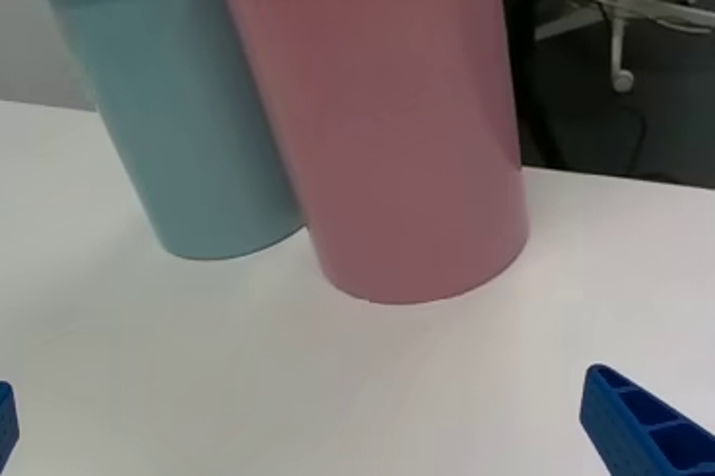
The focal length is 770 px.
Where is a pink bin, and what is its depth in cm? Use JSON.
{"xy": [381, 65], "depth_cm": 39.4}
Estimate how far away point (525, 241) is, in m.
0.500
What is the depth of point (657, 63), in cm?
235.2
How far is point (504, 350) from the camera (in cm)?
42.9
